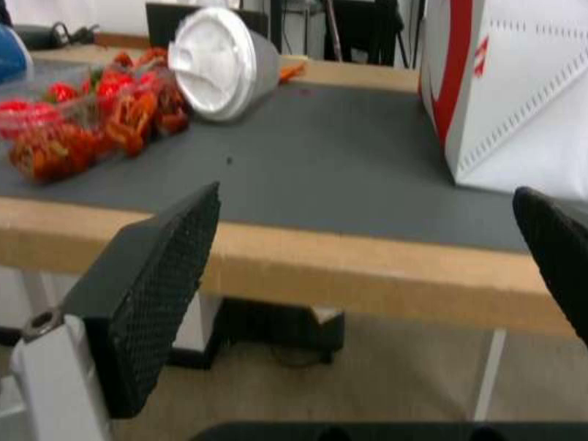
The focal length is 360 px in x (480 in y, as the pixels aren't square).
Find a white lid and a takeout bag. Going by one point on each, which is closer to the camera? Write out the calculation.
White lid: pixel (210, 52), depth ≈ 36.7 cm
Takeout bag: pixel (552, 76), depth ≈ 25.8 cm
Comparison: 25.8 < 36.7
Answer: takeout bag
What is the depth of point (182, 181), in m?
0.272
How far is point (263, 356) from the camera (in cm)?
115.3
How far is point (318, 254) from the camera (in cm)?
20.6
